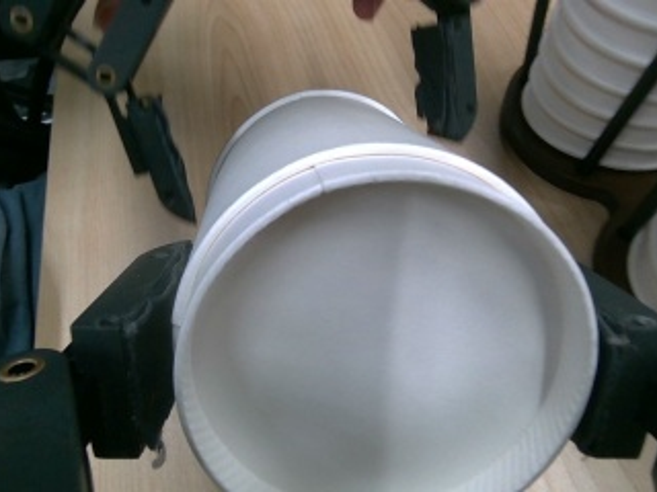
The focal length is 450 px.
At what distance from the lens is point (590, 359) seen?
7.1cm

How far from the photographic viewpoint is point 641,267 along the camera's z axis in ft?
0.601

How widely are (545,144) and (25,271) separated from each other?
0.283 m

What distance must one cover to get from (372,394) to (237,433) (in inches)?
0.93

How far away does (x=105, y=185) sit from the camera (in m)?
0.260

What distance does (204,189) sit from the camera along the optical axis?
25.1 centimetres

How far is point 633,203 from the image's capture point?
20.8cm

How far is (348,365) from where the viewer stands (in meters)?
0.072

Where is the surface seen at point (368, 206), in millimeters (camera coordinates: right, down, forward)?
(6, -6, 64)

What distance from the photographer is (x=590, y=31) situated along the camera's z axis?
17.8 cm

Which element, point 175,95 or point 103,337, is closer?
point 103,337

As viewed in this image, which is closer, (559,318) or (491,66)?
(559,318)

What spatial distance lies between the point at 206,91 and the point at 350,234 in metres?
0.260

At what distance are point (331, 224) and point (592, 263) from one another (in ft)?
0.607

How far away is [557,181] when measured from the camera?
22.6 centimetres

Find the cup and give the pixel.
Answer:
(368, 308)

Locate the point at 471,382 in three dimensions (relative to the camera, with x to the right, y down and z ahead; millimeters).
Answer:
(24, 23, 75)

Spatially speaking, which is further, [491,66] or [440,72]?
[491,66]
